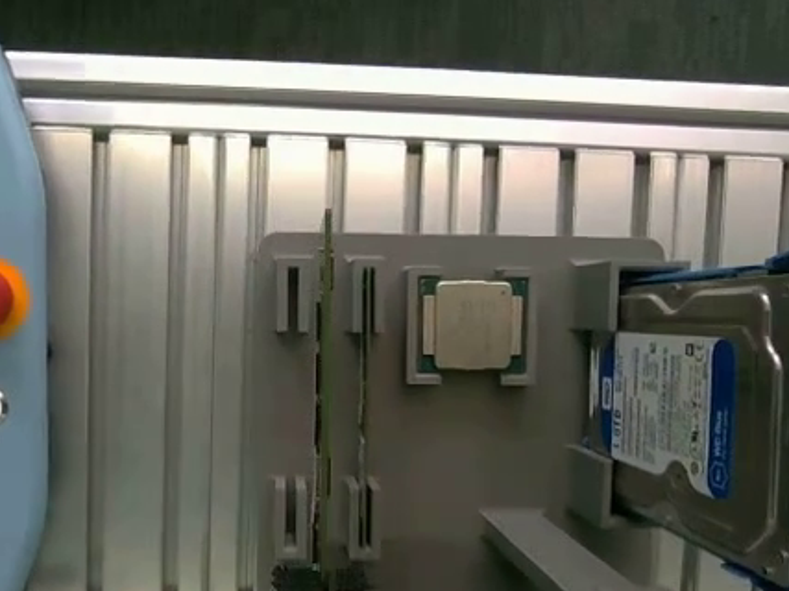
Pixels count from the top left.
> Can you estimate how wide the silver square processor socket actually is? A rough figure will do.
about 4 centimetres
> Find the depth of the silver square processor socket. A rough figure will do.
about 36 centimetres
